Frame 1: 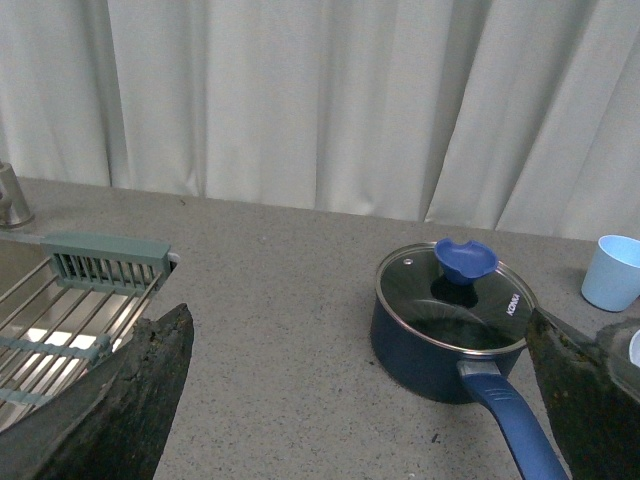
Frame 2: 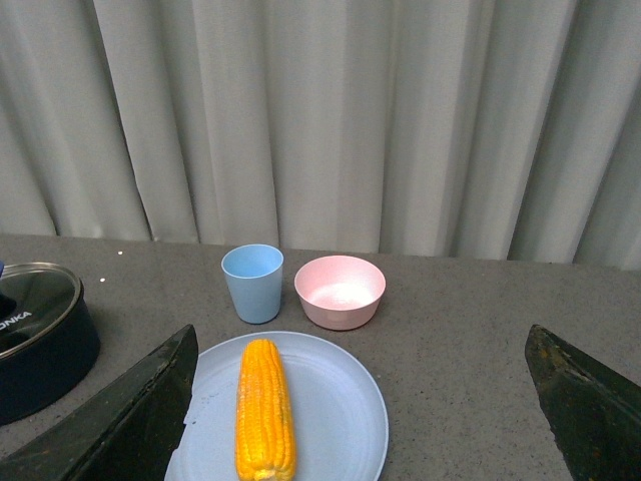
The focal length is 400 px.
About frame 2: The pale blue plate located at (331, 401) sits 0.335 m from the gripper's fingertips.
